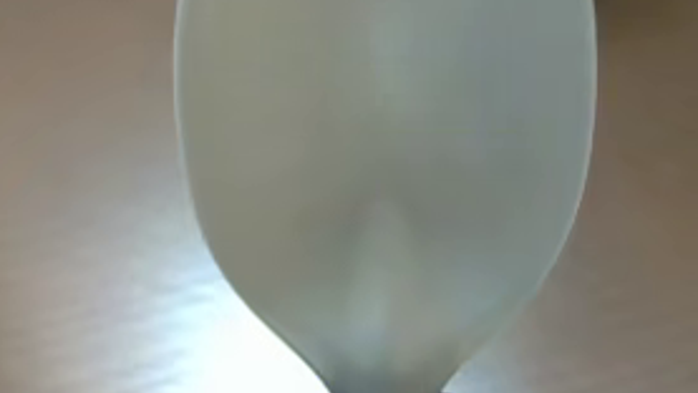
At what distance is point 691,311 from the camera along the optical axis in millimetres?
175

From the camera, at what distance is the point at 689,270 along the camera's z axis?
0.173 metres

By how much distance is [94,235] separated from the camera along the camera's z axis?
0.586ft

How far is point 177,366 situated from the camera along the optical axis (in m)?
0.187

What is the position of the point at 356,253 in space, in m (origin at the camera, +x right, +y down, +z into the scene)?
(0.001, 0.006, 0.091)

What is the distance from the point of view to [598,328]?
0.178 metres

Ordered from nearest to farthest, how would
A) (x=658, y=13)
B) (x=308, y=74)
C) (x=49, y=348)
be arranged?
(x=308, y=74)
(x=658, y=13)
(x=49, y=348)

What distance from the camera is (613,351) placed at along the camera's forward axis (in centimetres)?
17.9

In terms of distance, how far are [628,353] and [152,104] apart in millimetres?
115

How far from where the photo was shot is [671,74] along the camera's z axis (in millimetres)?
161

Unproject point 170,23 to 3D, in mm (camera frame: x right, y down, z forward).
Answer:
(-36, -35, 164)

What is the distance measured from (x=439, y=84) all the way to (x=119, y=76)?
0.320 feet

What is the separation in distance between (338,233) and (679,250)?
0.107 meters

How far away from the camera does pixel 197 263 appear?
0.179 m

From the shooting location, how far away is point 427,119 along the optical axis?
0.090 m

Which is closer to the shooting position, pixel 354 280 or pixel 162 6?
pixel 354 280

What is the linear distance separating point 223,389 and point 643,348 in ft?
0.308

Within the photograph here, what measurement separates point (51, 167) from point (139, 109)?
0.024 meters

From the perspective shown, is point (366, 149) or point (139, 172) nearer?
point (366, 149)

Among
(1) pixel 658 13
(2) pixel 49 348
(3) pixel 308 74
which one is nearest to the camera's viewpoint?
(3) pixel 308 74

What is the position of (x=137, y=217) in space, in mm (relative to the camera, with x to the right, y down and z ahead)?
(-45, 4, 177)
